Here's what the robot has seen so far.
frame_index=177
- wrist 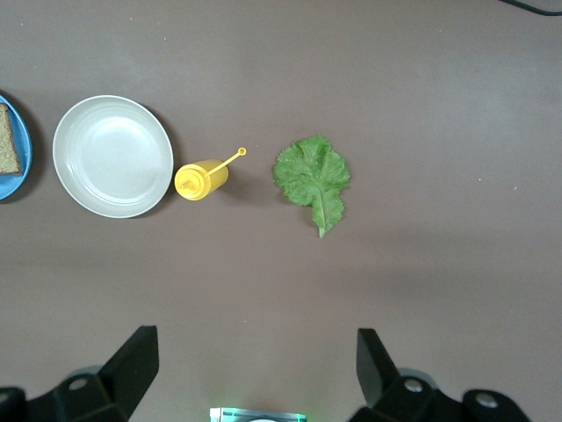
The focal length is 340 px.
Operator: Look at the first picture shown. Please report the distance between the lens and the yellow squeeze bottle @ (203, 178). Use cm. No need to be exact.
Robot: 43
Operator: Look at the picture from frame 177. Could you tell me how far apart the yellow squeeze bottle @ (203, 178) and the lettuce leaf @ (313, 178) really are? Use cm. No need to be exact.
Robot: 20
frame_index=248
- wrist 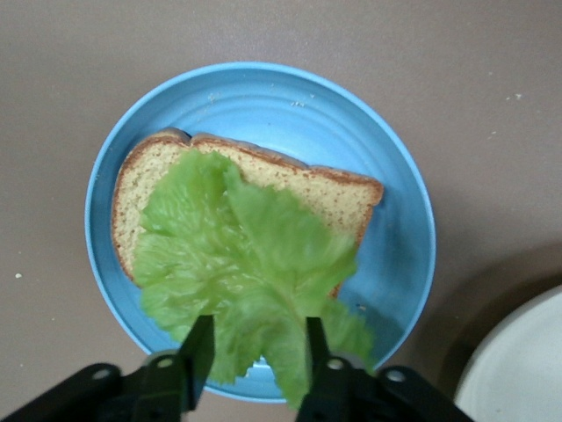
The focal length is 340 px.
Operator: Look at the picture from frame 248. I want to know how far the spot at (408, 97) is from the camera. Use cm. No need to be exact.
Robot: 18
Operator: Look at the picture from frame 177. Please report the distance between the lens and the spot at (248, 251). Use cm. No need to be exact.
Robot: 61
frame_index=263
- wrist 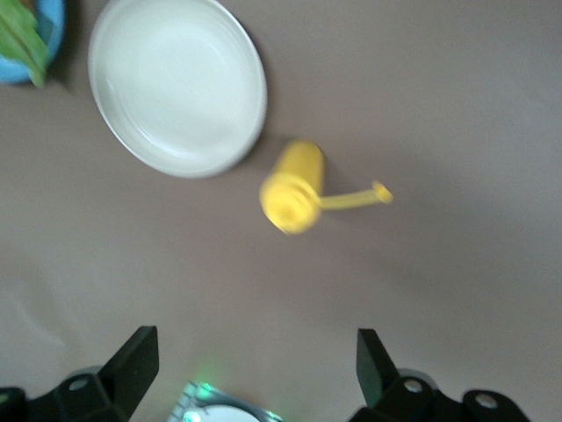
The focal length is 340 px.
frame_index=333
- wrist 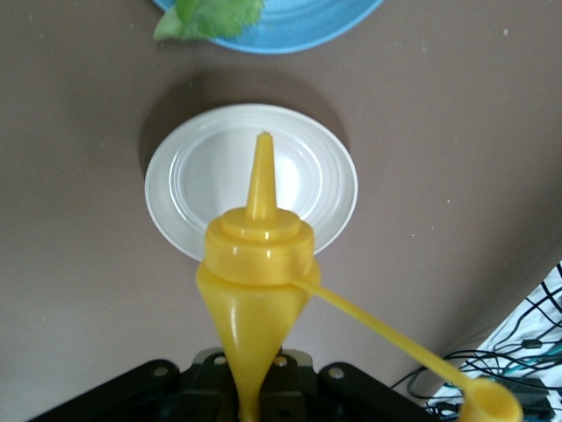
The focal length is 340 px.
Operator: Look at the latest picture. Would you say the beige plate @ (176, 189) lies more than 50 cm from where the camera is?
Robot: no
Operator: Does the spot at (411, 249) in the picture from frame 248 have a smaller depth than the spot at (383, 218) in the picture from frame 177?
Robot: yes
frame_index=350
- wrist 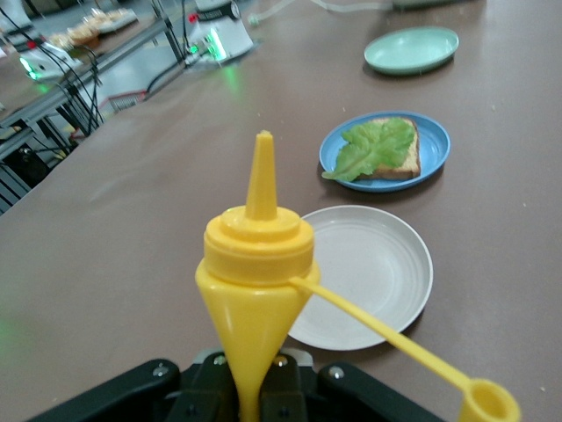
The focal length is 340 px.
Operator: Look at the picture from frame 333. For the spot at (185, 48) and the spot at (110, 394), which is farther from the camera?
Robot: spot at (185, 48)
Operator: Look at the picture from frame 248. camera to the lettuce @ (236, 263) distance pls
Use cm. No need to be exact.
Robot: 18
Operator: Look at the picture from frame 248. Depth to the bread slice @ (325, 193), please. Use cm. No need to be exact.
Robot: 18
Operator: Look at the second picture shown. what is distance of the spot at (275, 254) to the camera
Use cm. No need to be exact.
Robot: 17
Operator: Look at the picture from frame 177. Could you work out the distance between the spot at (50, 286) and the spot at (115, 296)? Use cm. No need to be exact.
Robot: 12
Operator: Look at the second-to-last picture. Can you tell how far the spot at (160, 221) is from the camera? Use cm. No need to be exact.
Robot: 34
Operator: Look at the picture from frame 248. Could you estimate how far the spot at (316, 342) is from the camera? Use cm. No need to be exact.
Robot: 13
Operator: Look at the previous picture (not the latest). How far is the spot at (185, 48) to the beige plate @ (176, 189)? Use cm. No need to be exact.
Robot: 13
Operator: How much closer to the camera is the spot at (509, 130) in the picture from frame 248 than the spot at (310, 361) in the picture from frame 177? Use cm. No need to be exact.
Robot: 48
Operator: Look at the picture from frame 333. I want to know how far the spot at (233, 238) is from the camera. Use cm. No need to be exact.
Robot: 11
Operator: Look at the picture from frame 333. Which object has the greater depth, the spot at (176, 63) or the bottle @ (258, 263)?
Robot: spot at (176, 63)
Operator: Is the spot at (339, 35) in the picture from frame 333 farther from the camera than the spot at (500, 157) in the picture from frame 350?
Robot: no
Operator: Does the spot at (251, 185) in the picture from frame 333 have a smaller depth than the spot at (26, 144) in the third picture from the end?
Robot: yes
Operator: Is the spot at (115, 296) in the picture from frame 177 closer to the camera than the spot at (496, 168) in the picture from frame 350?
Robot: no
